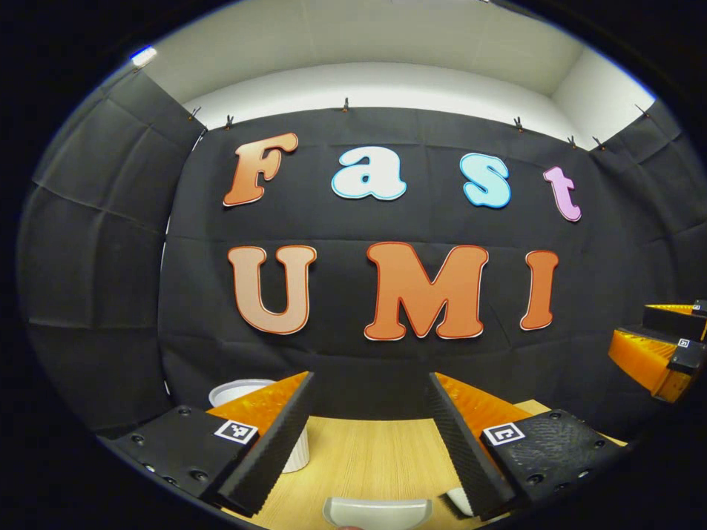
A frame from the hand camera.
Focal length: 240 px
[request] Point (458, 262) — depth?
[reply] about 45.8 cm
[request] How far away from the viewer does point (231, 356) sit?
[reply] about 47.3 cm
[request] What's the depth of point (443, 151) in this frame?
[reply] about 49.3 cm
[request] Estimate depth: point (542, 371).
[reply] about 41.9 cm
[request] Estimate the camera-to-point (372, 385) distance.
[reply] about 45.9 cm
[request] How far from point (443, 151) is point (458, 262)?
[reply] about 31.5 cm
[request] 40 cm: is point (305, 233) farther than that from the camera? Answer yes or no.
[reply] yes
